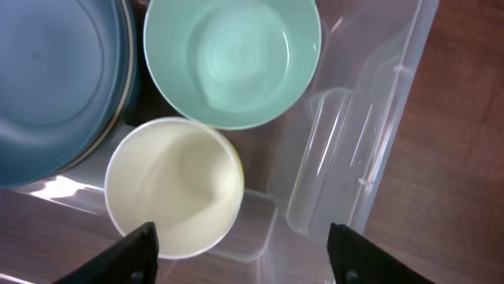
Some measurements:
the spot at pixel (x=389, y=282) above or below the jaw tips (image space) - below
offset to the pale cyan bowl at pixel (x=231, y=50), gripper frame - 0.6 inches left / 2.0 inches up / 6.3 inches forward
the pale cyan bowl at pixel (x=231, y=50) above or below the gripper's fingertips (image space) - above
